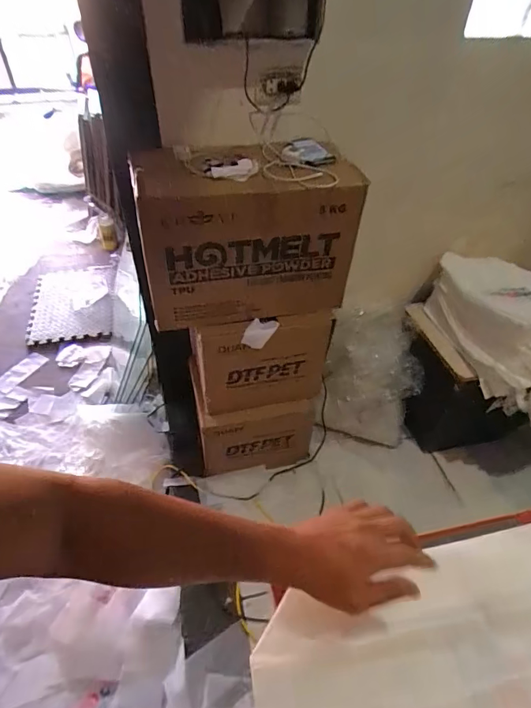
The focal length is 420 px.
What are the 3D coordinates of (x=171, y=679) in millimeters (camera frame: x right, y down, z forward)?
(-253, 876, 1136)

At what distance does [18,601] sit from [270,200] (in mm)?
1387

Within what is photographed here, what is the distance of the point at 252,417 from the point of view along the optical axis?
4.472ft

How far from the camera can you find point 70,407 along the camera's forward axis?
1798 millimetres

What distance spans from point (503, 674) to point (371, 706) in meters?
0.143

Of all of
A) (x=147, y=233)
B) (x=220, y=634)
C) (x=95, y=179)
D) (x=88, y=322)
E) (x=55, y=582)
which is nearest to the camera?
(x=147, y=233)

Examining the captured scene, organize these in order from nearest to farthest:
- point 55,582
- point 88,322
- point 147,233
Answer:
point 147,233, point 55,582, point 88,322

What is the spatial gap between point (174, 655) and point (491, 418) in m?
1.274

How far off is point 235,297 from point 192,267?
0.152 meters

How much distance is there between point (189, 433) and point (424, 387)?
2.869 ft

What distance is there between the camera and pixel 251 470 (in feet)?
5.014

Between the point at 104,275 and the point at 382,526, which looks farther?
the point at 104,275

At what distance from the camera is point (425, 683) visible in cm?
43.0

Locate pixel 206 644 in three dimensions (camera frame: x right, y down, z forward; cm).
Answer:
(-16.5, 80.7, 117.3)

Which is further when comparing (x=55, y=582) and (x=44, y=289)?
(x=44, y=289)

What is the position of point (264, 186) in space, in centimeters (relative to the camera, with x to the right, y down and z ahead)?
(-0.3, -36.9, 92.7)

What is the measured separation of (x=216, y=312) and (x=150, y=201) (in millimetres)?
340

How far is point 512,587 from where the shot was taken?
493 mm

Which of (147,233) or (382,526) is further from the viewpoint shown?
(147,233)

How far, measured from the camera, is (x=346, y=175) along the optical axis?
961 millimetres

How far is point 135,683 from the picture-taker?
45.01 inches

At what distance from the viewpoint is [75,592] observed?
4.264ft

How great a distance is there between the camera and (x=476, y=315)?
1.323 meters
